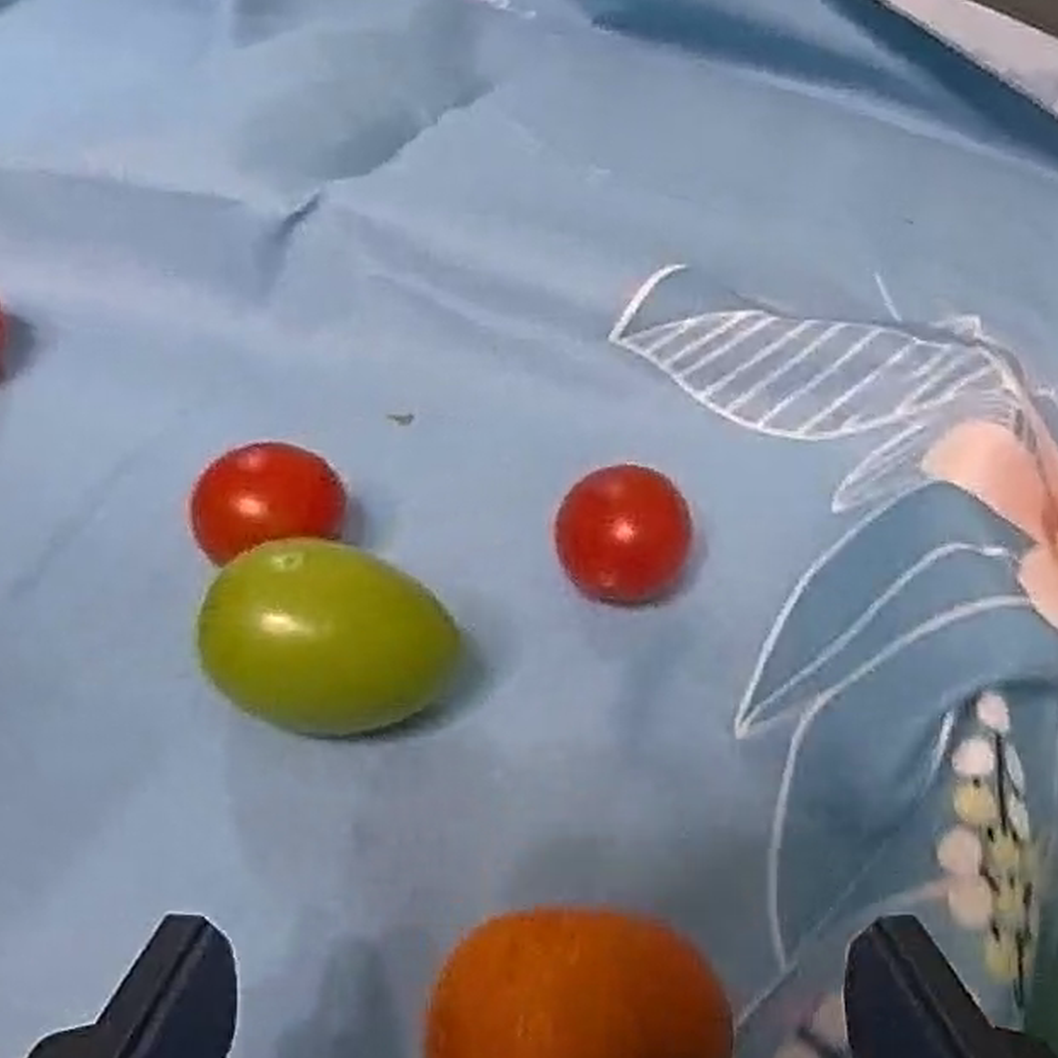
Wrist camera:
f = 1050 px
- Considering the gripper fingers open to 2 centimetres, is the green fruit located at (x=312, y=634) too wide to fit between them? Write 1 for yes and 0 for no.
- 1
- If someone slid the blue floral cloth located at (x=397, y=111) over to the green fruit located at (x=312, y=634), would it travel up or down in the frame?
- down
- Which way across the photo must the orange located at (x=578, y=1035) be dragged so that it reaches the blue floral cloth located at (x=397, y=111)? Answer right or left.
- left
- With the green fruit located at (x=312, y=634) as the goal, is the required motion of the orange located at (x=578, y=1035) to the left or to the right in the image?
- left
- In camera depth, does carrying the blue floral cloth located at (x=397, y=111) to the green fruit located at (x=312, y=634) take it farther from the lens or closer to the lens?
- closer
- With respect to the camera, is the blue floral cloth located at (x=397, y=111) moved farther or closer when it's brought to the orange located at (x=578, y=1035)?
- closer
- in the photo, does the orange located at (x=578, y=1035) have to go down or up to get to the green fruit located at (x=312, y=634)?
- up
